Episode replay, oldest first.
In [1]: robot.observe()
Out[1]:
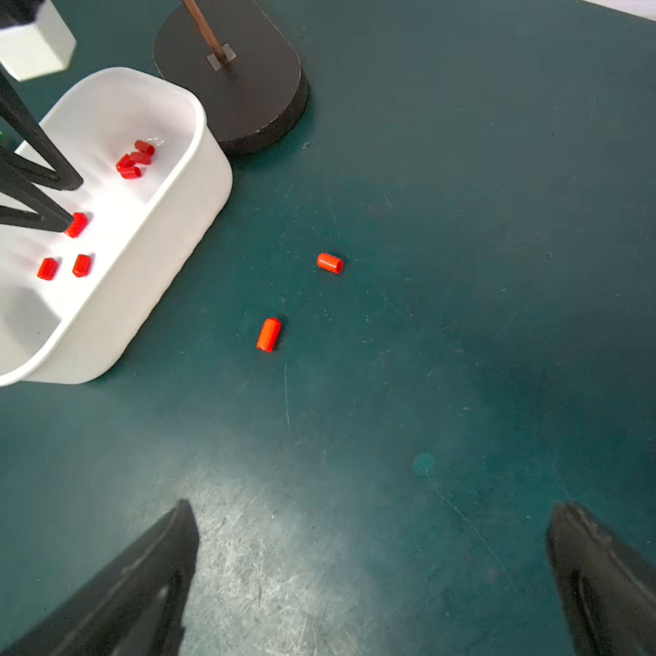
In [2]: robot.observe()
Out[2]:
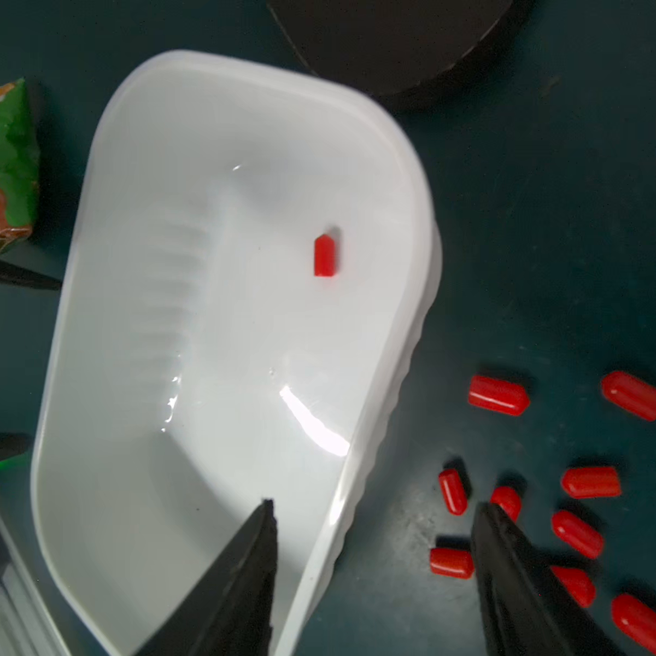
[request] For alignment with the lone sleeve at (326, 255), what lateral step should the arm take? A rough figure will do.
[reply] 2 centimetres left or so.
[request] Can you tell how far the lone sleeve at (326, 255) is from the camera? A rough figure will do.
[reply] Close to 19 centimetres.
